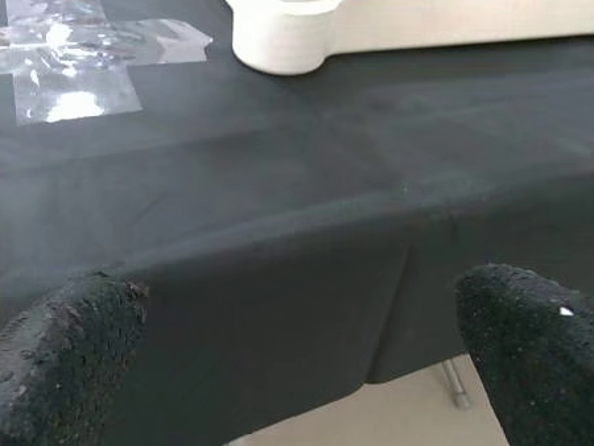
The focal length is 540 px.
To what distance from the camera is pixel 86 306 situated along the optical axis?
0.259ft

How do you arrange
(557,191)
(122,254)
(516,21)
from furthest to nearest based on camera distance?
1. (516,21)
2. (557,191)
3. (122,254)

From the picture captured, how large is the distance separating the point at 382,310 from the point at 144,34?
0.203 m

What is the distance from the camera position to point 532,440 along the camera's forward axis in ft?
0.265

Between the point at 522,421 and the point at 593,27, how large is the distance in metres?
0.365

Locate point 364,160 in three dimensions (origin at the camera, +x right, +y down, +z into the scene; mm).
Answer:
(29, -26, 237)

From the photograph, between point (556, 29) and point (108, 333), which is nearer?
point (108, 333)

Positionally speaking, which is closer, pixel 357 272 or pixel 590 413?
pixel 590 413

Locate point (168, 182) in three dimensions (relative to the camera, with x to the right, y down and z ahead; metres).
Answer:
(-0.051, -0.015, 0.208)

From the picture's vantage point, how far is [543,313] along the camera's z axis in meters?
0.080

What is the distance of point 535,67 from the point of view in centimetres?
33.1

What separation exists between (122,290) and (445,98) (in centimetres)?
23.7

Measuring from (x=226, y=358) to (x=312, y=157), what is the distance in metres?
0.092

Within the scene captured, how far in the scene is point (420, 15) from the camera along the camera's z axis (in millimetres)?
308

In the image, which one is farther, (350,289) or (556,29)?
(556,29)

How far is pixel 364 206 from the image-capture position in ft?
0.703

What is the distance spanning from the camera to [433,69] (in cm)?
31.1

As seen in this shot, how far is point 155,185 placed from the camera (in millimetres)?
206

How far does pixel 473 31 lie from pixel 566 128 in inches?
3.50

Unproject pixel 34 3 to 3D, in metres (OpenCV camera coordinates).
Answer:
(-0.160, -0.134, 0.318)

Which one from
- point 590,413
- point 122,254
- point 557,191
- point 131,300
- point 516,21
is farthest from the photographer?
point 516,21

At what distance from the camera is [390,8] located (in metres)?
0.296

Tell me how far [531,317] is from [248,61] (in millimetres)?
218
